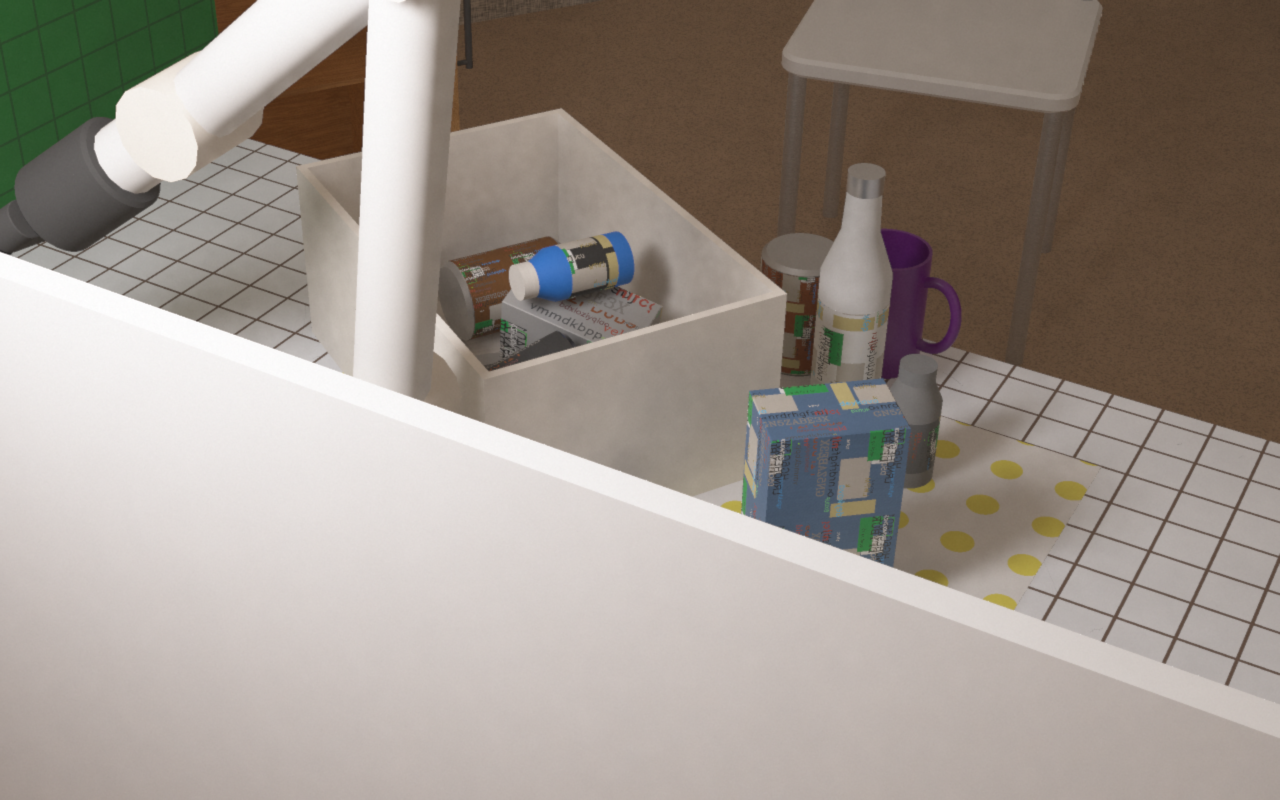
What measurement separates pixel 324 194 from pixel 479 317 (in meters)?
0.181

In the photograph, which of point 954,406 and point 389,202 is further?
point 954,406

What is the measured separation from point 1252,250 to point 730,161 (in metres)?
0.955

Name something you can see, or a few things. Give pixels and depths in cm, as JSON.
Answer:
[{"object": "bottle", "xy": [919, 415], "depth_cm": 141.6}]

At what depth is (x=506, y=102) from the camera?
3554mm

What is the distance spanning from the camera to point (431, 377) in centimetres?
122.8

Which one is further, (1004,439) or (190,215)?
(190,215)

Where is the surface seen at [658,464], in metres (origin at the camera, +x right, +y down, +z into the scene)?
(0.015, 0.051, 1.404)

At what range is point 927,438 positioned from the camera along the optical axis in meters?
1.432

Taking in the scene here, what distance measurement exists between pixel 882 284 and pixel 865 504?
25.1cm

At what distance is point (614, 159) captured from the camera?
1.566 m

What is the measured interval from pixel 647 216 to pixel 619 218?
2.19 inches

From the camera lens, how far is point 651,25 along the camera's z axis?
3.899 m

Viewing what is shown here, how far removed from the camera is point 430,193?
111.9 centimetres

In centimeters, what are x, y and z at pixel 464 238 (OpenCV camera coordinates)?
(-16.4, -15.1, 166.1)

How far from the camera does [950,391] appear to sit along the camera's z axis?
1.579 metres

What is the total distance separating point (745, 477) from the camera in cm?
131.4

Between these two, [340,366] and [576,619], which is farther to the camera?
[340,366]
